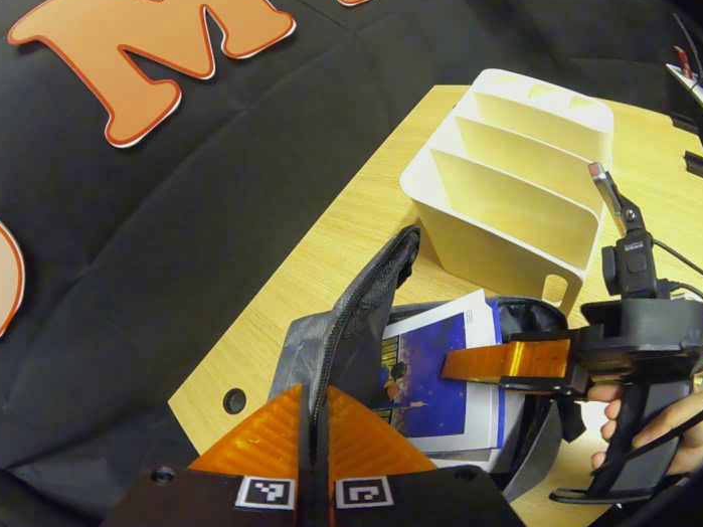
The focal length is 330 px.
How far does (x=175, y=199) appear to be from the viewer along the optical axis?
1.358ft

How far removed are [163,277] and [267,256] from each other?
0.717ft

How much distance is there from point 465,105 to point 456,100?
0.403 meters

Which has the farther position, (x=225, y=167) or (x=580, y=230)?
(x=225, y=167)

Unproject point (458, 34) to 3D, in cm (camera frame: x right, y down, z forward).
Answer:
(32.6, -70.1, 63.2)

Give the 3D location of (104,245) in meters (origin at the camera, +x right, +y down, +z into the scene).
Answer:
(-0.341, -0.028, 0.349)

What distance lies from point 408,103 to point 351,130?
0.264 m

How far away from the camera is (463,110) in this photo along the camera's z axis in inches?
17.10

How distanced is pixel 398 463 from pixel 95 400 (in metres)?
0.636

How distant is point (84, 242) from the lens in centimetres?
32.3

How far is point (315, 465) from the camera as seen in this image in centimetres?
8.0

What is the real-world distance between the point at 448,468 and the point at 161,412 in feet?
2.376

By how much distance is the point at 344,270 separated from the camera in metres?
0.591

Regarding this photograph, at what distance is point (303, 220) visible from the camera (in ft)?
2.160

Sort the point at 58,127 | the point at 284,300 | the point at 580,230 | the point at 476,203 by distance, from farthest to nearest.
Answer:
the point at 284,300
the point at 476,203
the point at 580,230
the point at 58,127

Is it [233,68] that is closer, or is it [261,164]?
[233,68]

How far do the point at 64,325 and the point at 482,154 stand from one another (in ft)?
2.357

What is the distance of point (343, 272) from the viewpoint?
1.940ft

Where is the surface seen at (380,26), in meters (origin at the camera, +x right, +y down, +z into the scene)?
(0.098, -0.634, 0.566)

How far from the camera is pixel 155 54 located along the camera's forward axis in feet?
0.907

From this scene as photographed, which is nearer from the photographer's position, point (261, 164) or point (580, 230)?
point (580, 230)

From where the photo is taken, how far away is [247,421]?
0.102 m

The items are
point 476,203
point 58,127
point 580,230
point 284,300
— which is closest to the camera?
point 58,127
